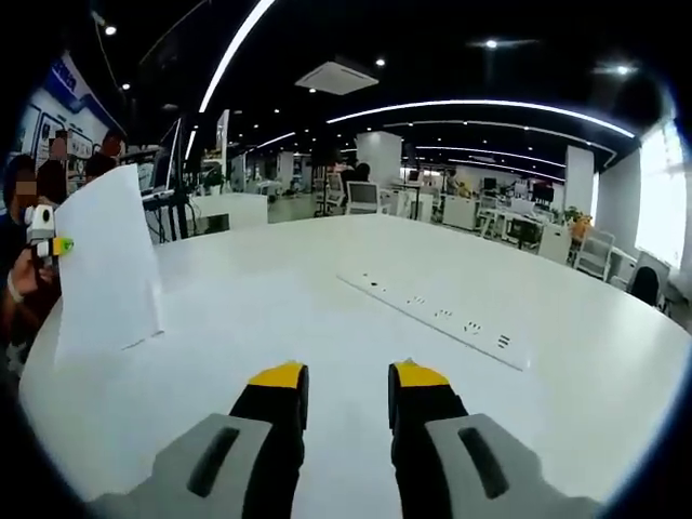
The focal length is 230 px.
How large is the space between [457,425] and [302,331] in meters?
0.198

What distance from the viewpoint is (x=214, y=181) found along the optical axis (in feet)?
8.523

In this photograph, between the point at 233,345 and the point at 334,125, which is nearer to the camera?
the point at 233,345

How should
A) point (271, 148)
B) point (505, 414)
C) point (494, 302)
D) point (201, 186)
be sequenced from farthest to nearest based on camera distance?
point (271, 148) > point (201, 186) > point (494, 302) > point (505, 414)

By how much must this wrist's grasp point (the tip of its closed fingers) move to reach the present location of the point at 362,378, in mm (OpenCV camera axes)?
(1, 41, 45)

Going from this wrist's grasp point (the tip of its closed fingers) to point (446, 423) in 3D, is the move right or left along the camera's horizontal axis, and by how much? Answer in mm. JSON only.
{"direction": "right", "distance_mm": 20}

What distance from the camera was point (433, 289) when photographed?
333 millimetres

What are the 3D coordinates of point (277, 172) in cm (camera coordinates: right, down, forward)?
(-152.8, -197.1, 445.2)

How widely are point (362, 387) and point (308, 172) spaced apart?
490.3cm

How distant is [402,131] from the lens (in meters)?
4.619

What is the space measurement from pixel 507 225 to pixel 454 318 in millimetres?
3697

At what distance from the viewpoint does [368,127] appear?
4653 millimetres

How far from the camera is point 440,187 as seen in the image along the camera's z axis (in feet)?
15.067

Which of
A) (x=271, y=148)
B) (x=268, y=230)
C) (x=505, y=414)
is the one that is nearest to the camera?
(x=505, y=414)

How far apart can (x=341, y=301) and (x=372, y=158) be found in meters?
4.979

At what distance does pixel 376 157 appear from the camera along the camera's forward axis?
15.148 ft

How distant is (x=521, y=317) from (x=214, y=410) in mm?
377

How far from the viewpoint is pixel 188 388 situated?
0.133 metres

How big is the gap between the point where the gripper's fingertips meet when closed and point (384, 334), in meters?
0.108

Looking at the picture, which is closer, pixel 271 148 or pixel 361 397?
pixel 361 397

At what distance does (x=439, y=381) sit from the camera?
8.3 cm

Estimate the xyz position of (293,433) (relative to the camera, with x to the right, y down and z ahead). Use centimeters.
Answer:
(-1.9, 5.9, 6.1)

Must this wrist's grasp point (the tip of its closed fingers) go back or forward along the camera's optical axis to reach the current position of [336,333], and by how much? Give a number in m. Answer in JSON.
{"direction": "forward", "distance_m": 0.102}

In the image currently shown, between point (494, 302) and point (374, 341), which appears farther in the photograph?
point (494, 302)

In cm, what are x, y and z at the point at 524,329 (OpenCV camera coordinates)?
(23.6, 8.8, 22.5)

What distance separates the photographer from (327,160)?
443.1 centimetres

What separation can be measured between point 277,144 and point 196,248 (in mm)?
4883
